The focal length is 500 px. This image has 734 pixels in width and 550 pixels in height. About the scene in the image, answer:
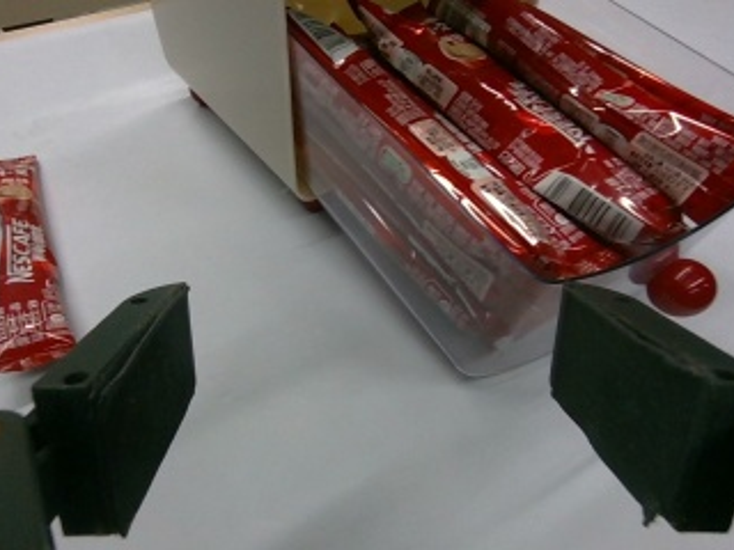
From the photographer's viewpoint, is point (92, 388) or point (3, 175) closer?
point (92, 388)

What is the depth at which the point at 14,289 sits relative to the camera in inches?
6.63

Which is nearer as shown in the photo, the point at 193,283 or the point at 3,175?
the point at 193,283

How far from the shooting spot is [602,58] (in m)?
0.189

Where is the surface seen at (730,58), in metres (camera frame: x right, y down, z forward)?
(0.234, -0.140, 0.335)

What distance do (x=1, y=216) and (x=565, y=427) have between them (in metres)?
0.225

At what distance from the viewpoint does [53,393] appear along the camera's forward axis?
0.198ft

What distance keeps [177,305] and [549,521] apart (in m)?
0.112

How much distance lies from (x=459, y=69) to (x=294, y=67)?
5.9cm

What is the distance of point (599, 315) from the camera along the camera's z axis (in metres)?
0.087

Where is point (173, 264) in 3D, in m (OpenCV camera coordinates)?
(-0.079, -0.004, 0.199)

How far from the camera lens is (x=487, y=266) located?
128 millimetres

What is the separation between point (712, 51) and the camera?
13.50 inches

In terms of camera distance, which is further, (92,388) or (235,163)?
(235,163)

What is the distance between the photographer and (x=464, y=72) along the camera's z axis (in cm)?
17.8

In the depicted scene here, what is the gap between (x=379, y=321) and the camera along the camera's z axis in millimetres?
181

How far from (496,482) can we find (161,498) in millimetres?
94

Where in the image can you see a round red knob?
(682, 285)
